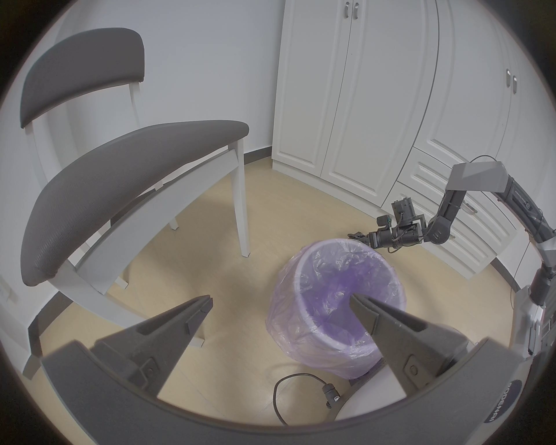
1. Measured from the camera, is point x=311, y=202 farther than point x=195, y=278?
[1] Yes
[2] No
[1] Yes
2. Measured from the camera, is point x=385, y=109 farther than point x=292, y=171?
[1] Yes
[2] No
[2] No
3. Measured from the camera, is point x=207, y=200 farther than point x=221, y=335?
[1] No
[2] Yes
[2] Yes
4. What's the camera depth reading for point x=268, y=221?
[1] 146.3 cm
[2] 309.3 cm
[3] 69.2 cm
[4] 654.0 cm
[3] 69.2 cm
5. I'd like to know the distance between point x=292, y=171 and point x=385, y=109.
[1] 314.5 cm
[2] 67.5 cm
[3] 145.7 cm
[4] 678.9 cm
[2] 67.5 cm
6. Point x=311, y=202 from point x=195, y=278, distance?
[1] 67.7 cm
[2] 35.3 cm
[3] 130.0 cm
[1] 67.7 cm
